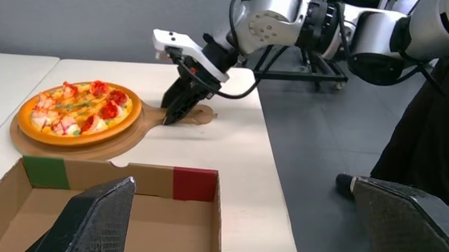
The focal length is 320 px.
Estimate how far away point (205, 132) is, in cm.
45.7
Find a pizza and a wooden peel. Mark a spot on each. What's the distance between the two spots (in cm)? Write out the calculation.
Pizza: pixel (80, 108), depth ≈ 42.7 cm
Wooden peel: pixel (152, 116), depth ≈ 46.3 cm
Difference in the image plane ≈ 9.0 cm
Depth difference = 46.3 - 42.7 = 3.6 cm
Distance = √(difference in the image plane² + depth difference²) = √(9.0² + 3.6²) = 9.7 cm
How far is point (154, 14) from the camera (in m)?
0.606
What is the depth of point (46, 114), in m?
0.410
